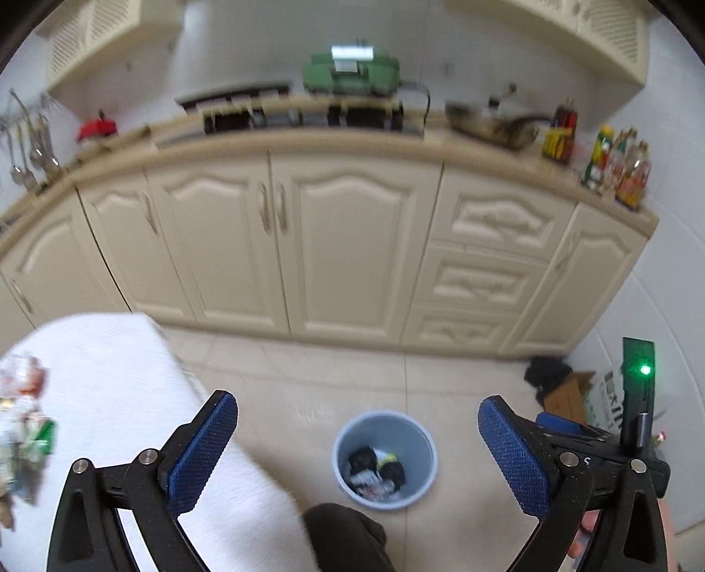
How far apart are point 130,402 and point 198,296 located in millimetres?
791

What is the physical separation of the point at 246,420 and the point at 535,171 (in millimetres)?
1110

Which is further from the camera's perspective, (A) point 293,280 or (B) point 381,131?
(A) point 293,280

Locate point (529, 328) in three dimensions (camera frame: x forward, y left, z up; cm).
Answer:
(86.3, -60.3, -13.2)

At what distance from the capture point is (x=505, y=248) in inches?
26.78

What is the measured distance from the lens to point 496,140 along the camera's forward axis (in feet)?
2.296

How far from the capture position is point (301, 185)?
0.634 metres

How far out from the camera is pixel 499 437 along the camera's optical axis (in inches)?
3.39

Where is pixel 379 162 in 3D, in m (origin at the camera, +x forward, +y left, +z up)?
(0.581, -0.055, 0.263)

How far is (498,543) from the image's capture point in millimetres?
545

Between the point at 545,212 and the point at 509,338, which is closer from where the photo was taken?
the point at 545,212

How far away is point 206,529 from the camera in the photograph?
0.412ft

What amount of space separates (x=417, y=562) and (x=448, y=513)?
0.608 feet

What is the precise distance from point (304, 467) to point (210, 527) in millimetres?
753

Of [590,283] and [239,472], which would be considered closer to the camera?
[239,472]

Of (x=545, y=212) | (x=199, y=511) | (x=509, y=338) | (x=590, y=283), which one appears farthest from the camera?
(x=509, y=338)

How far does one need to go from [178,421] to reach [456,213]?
2.140 feet

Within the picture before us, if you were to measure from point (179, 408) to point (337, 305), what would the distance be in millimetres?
696

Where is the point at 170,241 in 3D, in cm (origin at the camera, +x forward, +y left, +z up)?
(75.7, 54.6, 14.6)

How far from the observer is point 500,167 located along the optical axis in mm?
543

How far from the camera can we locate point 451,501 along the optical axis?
681 mm

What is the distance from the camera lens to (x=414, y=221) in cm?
66.6

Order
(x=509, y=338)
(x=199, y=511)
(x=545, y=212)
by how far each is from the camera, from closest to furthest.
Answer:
(x=199, y=511), (x=545, y=212), (x=509, y=338)
